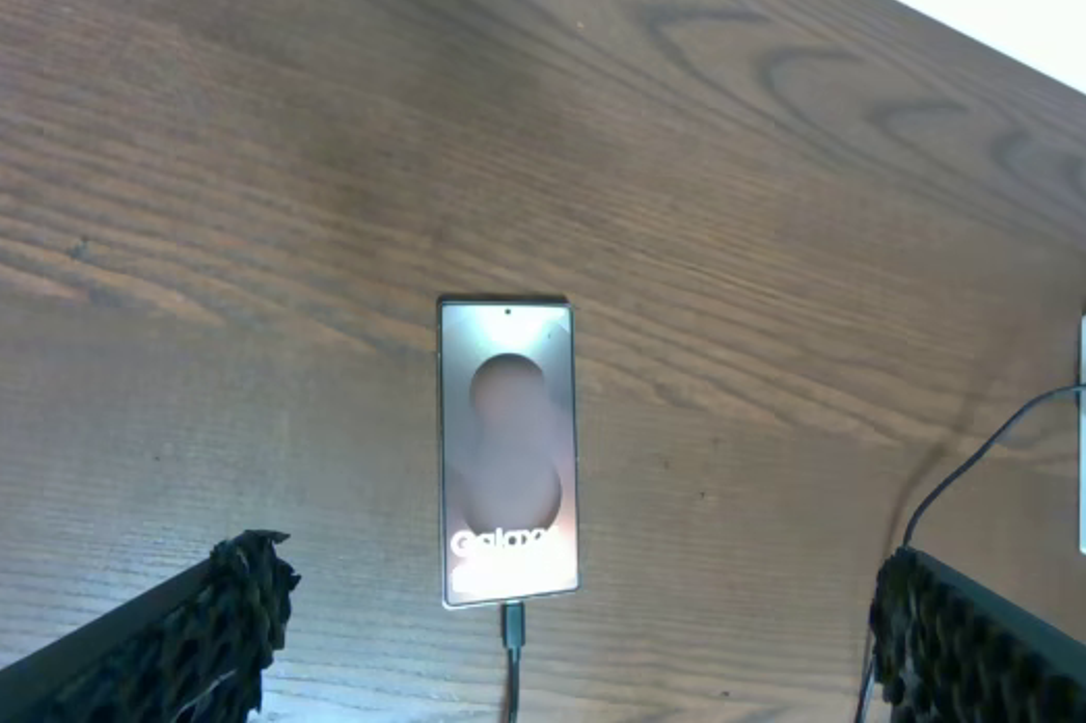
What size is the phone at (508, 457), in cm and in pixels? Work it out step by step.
Physical span ≈ 16.4 cm
Endpoints: (505, 300), (511, 600)
Span in pixels = √((511 - 505)² + (600 - 300)²) = 300 px
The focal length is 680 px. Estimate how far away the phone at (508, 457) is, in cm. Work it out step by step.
Distance from the camera = focal length × physical span / span in pixels = 680 × 16.4 / 300 = 37.2 cm
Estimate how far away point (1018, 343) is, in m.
0.549
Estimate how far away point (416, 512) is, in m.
0.358
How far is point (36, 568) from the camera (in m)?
0.295
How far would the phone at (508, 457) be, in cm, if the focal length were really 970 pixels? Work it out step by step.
Distance from the camera = focal length × physical span / span in pixels = 970 × 16.4 / 300 = 53.0 cm
